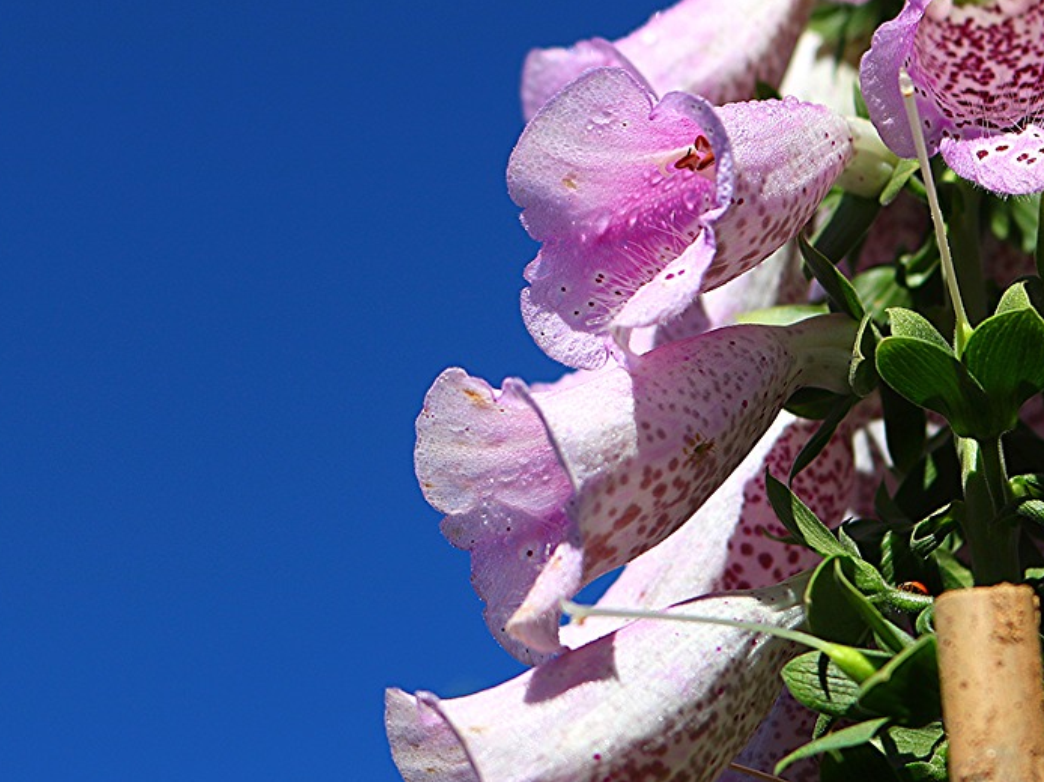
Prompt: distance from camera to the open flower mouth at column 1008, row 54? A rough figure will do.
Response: 14 in.

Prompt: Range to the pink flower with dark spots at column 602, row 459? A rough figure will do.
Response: 13 in.

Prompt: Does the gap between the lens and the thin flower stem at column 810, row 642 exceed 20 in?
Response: No.

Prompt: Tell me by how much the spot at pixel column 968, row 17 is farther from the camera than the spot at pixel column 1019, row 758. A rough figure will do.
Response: 3 in.

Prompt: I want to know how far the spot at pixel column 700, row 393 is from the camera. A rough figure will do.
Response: 14 in.

